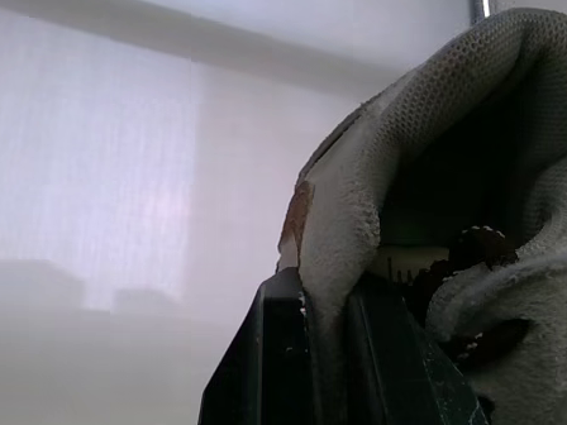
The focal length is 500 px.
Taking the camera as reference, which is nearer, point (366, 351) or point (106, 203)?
point (366, 351)

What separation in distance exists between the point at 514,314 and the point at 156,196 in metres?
0.74

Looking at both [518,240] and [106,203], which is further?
[106,203]

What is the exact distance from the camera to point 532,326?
0.07 metres

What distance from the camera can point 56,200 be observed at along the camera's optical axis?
2.452 ft

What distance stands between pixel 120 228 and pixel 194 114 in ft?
0.72

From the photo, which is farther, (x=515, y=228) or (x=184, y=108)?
(x=184, y=108)

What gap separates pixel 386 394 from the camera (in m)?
0.06

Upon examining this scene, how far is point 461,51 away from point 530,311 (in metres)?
0.04

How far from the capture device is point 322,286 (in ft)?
0.26

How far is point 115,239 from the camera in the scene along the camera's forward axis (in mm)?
750

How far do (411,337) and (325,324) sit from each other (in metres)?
0.01

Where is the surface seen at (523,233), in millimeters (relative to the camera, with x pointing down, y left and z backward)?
(4, -44, -92)

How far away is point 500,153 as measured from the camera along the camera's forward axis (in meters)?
0.10

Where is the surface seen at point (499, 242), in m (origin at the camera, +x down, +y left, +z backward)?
(0.005, -0.037, -0.085)

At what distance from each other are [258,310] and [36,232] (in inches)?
29.45

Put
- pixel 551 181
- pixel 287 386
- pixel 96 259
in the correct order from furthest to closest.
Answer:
pixel 96 259 → pixel 551 181 → pixel 287 386

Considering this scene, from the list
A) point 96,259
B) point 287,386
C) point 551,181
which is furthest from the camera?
point 96,259

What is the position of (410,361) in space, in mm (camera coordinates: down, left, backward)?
(20, -17, -67)

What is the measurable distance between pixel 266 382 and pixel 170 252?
28.30 inches

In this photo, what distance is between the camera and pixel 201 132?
81.9cm

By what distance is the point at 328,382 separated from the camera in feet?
0.24

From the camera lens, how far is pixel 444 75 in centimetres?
8.1
